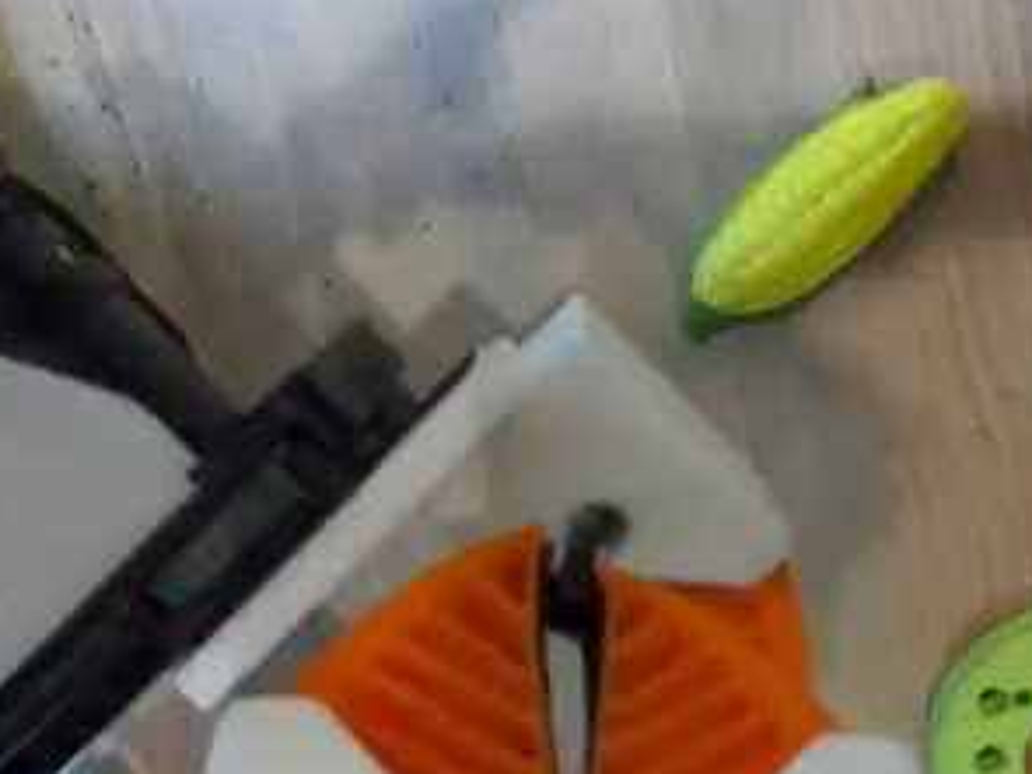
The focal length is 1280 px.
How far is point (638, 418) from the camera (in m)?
0.205
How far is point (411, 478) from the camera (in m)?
0.196
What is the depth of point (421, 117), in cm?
36.6
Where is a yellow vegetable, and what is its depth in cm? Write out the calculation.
Pixel: (820, 204)
Opposite edges: (683, 321), (956, 90)
Span in the image = √((956 - 683)² + (321 - 90)²) = 358 px
True span ≈ 9.1 cm
Distance from the camera = focal length × true span / span in the image = 1280 × 9.1 / 358 = 32.5 cm
